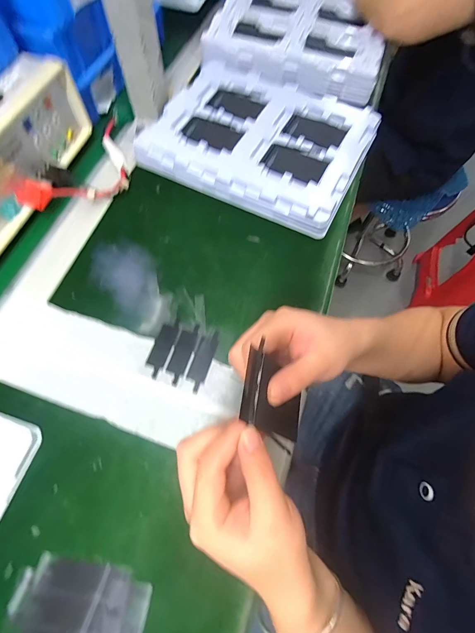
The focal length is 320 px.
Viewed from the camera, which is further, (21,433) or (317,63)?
(317,63)

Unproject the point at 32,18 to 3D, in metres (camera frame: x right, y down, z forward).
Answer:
(-0.223, -0.325, 0.347)

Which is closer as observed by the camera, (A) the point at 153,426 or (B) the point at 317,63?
(A) the point at 153,426

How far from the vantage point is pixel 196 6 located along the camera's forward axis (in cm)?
48.8

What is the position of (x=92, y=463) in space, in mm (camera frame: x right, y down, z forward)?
(-133, 136, 293)

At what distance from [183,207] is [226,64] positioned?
0.834ft

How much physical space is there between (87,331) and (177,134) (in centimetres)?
28.6

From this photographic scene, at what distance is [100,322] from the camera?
1.140ft

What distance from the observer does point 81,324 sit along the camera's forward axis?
346mm

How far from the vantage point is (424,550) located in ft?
0.746

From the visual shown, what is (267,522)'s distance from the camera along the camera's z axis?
7.08 inches

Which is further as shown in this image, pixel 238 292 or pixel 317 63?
pixel 317 63

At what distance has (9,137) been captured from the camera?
0.345 m

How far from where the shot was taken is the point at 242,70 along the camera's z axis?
48.8 centimetres

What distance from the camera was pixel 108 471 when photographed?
0.957ft

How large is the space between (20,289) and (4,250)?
0.052 m

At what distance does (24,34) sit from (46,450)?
45.2cm

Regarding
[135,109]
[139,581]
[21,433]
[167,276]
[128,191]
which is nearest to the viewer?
[139,581]

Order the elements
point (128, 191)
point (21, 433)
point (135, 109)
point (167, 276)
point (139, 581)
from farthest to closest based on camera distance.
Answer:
point (135, 109) → point (128, 191) → point (167, 276) → point (21, 433) → point (139, 581)

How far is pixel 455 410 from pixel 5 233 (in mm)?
494

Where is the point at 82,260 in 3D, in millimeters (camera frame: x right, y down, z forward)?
(-184, -66, 376)

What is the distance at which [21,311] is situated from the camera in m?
0.352

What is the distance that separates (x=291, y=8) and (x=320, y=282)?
0.514 metres
